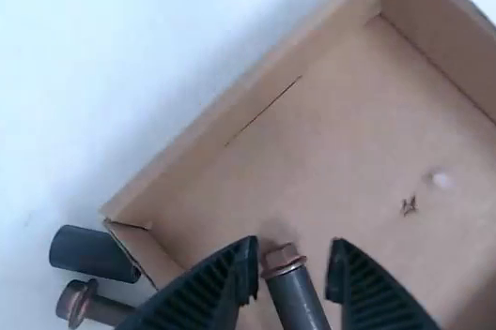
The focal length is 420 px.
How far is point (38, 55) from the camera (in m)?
0.199
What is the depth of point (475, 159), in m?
0.211
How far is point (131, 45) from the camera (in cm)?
20.5
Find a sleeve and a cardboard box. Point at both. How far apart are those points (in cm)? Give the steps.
Sleeve: pixel (93, 253), depth ≈ 17.4 cm
Cardboard box: pixel (286, 78), depth ≈ 19.3 cm
Difference across the image ≈ 11.0 cm
Depth difference = 19.3 - 17.4 = 1.9 cm
Straight-line distance = √(difference across the image² + depth difference²) = √(11.0² + 1.9²) = 11.2 cm
